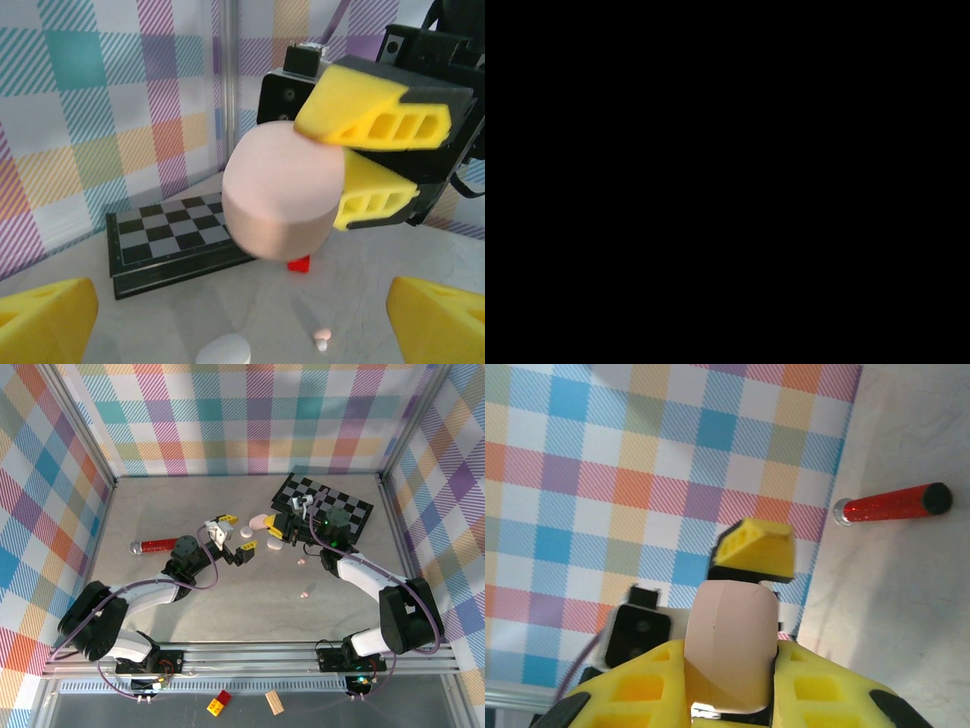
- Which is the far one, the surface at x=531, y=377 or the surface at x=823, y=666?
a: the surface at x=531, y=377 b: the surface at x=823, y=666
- a
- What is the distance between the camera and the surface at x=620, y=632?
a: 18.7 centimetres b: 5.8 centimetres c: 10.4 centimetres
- a
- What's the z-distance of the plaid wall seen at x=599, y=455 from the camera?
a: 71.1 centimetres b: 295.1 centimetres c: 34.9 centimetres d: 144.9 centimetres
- a
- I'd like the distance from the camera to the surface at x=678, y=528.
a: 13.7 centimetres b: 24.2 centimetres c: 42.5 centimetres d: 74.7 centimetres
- d
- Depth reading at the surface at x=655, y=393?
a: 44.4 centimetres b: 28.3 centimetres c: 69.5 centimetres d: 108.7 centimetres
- c
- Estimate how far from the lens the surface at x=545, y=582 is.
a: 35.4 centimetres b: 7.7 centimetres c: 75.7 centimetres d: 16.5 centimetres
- c
